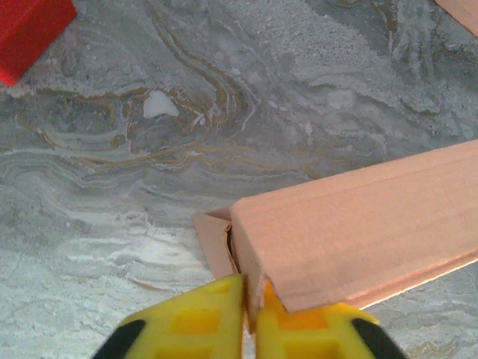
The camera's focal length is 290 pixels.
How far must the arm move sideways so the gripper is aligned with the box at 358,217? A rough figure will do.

3 cm to the right.

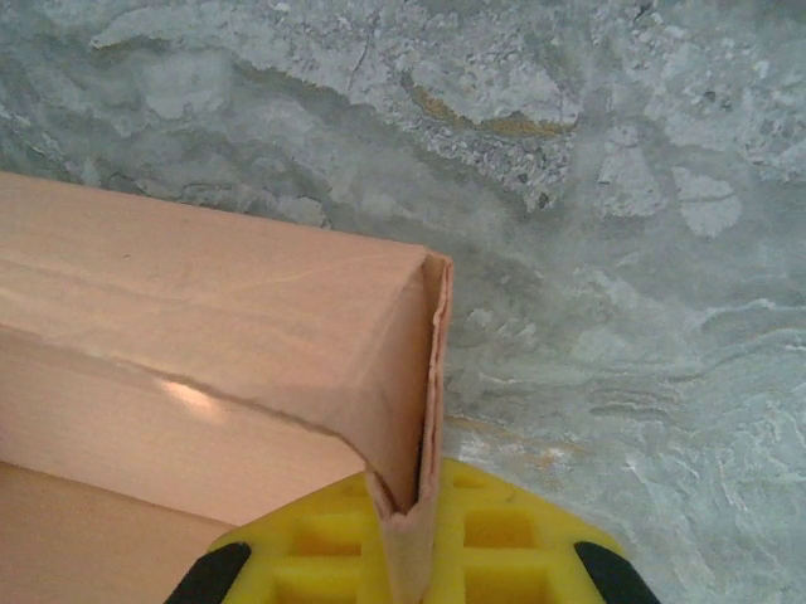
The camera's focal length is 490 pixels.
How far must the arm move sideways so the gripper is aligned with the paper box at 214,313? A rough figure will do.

3 cm to the left.

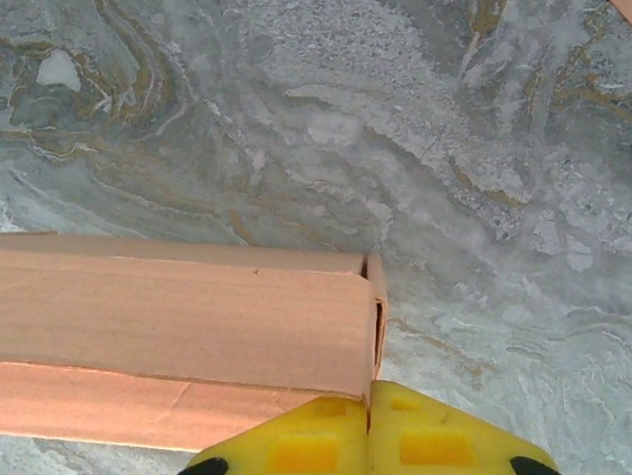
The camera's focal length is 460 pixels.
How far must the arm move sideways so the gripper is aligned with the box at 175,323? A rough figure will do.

4 cm to the left.

